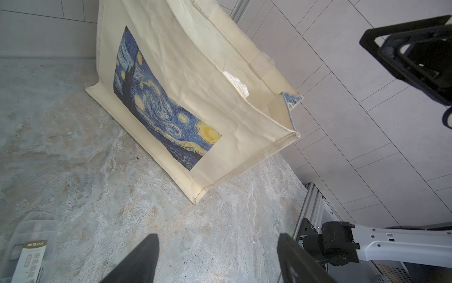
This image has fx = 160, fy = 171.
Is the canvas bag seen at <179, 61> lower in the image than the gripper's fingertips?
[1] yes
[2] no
2

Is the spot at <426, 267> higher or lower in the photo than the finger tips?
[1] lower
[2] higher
1

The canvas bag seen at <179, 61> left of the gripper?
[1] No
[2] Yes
2

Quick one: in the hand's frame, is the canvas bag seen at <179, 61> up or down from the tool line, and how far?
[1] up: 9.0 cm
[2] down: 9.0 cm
1

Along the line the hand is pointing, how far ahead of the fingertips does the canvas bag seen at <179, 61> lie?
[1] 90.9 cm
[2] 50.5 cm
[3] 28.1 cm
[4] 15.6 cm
4

